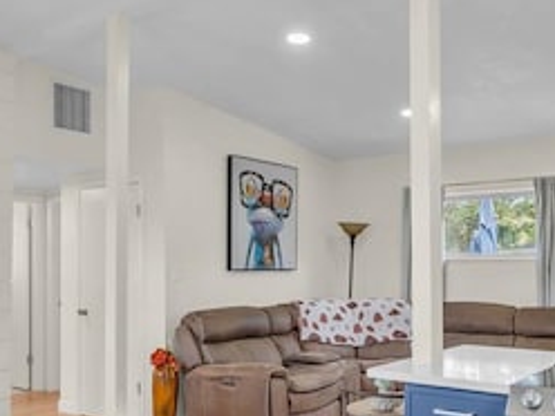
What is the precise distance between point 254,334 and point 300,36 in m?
2.46

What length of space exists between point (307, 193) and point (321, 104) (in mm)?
1460

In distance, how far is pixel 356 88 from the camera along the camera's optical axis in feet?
16.8

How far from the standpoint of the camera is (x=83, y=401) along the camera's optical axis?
211 inches

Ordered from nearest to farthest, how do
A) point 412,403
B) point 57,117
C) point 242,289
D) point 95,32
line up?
point 412,403 → point 95,32 → point 57,117 → point 242,289

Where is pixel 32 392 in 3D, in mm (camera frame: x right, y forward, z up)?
(-2464, 6474, -1854)

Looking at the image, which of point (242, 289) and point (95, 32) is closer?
point (95, 32)

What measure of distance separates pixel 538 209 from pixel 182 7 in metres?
3.74

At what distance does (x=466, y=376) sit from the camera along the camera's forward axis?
2303mm

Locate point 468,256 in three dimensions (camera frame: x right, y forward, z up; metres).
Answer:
(1.79, 6.43, -0.48)

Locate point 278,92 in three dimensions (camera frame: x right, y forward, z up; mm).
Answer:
(-3, 5263, 850)

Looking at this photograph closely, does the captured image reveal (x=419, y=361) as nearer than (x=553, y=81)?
Yes

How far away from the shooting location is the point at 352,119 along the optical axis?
585 cm

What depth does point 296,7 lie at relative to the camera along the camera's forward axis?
12.6 ft

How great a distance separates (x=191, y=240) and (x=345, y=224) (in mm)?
1997

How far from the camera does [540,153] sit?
6.18 meters

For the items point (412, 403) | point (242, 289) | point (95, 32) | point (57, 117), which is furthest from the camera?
point (242, 289)

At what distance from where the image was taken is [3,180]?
4.45 metres

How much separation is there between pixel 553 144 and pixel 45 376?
5269mm

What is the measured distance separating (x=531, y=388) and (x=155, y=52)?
10.8ft

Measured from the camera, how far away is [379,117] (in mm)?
5760

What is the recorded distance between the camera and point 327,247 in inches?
278

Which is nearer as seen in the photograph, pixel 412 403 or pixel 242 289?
pixel 412 403
